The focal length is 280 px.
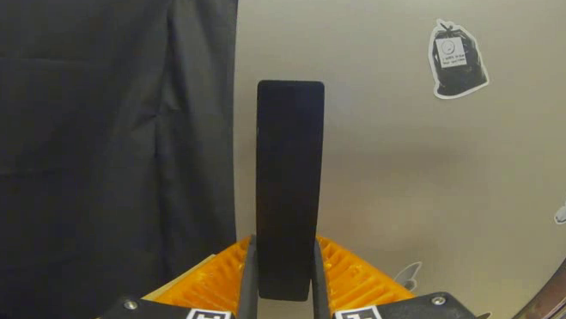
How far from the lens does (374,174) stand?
0.640 ft

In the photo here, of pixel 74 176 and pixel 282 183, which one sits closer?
pixel 282 183

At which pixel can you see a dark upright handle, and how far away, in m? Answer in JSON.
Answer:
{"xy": [289, 175], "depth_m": 0.144}

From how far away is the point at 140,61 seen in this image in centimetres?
100.6

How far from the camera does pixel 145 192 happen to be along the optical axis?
1.078m

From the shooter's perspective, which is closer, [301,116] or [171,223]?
[301,116]

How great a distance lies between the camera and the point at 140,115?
40.82 inches

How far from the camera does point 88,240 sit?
2.880ft

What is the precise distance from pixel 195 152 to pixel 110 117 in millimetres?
385

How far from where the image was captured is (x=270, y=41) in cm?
19.2

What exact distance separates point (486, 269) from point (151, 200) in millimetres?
1175

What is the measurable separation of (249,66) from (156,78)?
3.519 ft

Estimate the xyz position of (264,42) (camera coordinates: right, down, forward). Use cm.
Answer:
(-1.5, -9.9, 19.2)

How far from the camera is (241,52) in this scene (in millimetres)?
193

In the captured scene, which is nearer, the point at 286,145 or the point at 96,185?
the point at 286,145

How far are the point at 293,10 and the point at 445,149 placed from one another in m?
0.165

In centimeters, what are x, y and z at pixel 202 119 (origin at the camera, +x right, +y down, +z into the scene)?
(-32.9, -17.7, 110.0)

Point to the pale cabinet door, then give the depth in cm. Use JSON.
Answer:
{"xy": [419, 159], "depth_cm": 18.6}

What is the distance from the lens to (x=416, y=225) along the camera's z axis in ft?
0.641

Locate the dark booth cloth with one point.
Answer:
[33,98]
